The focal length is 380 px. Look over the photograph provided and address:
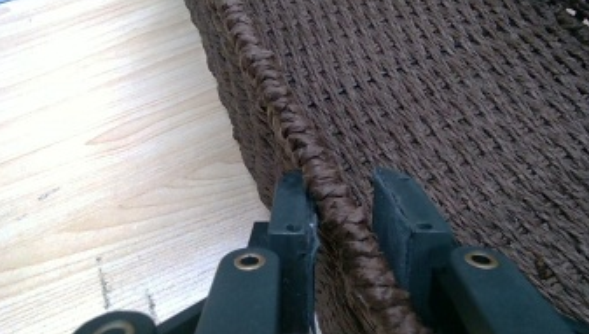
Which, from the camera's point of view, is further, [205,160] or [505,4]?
[505,4]

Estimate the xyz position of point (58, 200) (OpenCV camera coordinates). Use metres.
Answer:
(-0.139, 0.020, 0.225)

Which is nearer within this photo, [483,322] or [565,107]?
[483,322]

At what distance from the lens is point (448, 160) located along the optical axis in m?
0.210

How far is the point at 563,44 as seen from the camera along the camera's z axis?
254mm

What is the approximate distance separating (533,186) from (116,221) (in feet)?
0.760

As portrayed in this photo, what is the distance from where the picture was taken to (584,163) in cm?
20.7

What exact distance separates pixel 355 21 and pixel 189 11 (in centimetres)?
12.3

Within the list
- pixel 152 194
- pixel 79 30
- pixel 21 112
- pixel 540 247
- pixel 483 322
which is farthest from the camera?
pixel 79 30

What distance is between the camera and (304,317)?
8.0 centimetres

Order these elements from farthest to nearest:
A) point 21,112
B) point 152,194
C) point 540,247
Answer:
1. point 21,112
2. point 152,194
3. point 540,247

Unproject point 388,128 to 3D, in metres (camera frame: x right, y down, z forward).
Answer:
(0.055, -0.022, 0.223)

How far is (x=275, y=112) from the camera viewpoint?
0.347ft

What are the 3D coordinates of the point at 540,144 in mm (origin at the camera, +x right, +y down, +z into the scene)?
(142, -13, 215)

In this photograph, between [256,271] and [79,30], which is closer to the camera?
[256,271]

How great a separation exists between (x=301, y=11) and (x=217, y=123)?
0.104 meters

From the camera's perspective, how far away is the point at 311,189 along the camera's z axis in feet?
0.298

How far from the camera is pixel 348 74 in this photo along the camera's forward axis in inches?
9.65

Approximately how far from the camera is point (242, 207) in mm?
216

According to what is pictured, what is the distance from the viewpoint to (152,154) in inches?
9.38

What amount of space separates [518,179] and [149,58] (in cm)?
25.7

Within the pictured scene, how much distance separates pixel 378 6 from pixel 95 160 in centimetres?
22.0

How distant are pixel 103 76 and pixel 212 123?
9.5 cm
